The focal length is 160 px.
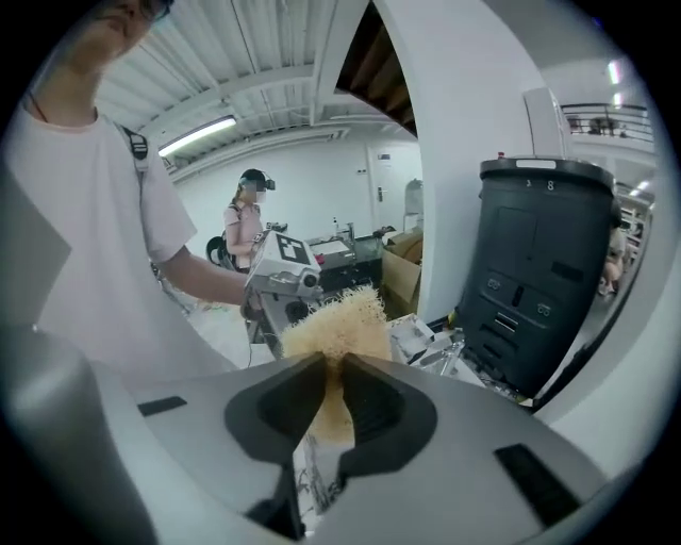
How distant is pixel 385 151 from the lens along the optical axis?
110.25 inches

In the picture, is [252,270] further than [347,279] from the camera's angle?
No

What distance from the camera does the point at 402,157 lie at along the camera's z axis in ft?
9.395

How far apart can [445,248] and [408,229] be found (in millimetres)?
750

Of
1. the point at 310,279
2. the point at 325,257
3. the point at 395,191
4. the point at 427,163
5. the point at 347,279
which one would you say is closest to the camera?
the point at 310,279

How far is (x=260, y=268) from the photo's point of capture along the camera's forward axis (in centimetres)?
18.1

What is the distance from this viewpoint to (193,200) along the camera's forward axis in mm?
2405

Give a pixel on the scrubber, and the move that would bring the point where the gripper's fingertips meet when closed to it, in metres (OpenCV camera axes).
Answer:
(337, 319), offset (0.008, -0.022, 0.002)

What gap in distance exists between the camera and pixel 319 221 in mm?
3211

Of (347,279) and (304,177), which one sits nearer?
(347,279)

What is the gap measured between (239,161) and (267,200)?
0.943m

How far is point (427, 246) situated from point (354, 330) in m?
0.834

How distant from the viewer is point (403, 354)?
1.385 feet

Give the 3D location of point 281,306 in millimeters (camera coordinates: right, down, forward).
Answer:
(-63, 36, 178)

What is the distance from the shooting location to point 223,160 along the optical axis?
7.206ft

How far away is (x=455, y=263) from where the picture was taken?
781mm

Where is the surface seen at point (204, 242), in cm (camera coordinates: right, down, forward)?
(-272.8, -68.7, 275.8)

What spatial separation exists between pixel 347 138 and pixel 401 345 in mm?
3662
